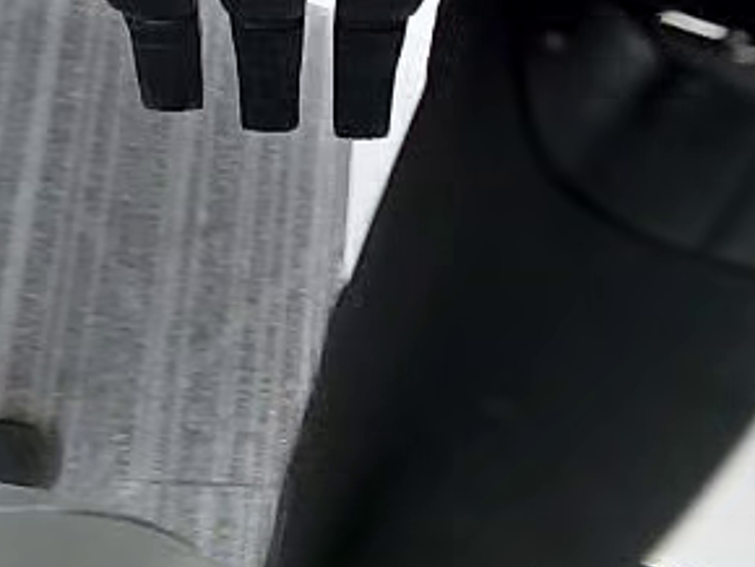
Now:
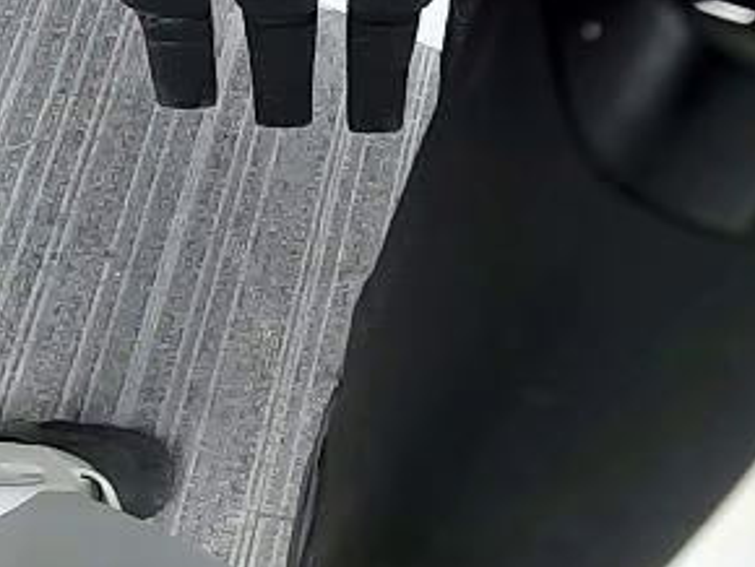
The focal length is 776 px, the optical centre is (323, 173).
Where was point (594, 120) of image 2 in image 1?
on the gripper
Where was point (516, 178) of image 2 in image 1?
on the gripper
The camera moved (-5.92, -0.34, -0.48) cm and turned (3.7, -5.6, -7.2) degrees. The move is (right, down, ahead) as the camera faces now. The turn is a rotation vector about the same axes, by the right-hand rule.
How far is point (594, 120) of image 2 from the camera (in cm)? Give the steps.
Same point in image 1: it moves with the camera, so can't triangulate
Estimated depth ≈ 4.8 cm
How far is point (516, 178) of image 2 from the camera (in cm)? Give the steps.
Same point in image 1: it moves with the camera, so can't triangulate
Estimated depth ≈ 5.2 cm
